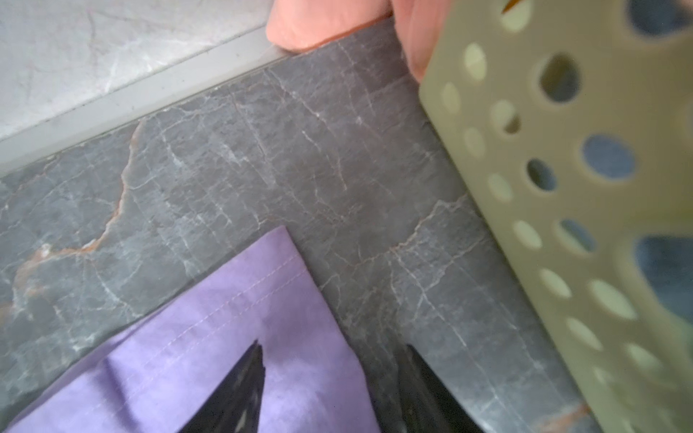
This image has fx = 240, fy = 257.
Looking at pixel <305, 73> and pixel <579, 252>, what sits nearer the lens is pixel <579, 252>.
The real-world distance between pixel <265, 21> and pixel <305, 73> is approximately 4 centimetres.
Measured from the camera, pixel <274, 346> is 10 centimetres away.
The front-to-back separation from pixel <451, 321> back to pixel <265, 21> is 3 centimetres.
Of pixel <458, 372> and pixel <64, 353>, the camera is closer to pixel <458, 372>.
